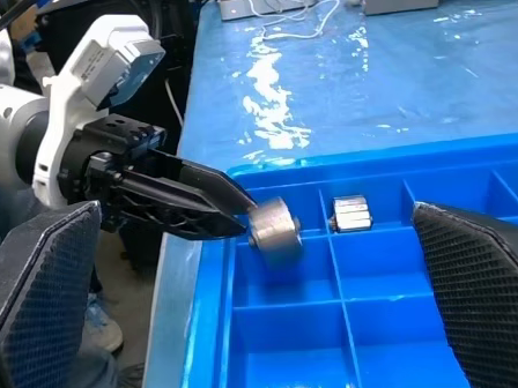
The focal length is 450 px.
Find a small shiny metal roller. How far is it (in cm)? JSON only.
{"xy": [274, 229], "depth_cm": 23.5}
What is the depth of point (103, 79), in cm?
22.3
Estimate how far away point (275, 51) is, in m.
0.70
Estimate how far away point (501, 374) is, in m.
0.07
